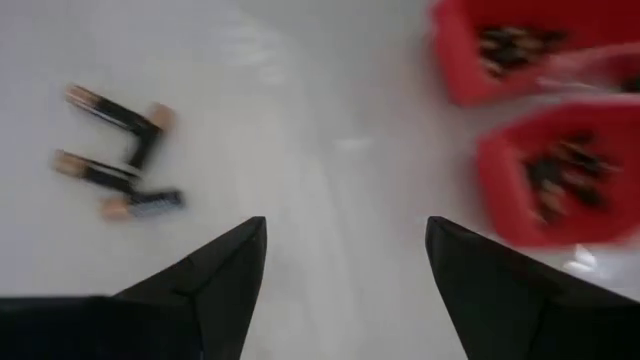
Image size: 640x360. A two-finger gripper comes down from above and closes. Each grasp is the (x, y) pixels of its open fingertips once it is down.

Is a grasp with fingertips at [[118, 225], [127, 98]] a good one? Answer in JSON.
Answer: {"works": true}

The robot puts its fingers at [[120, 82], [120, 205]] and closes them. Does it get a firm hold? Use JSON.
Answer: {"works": false, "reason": "finger_hits_object"}

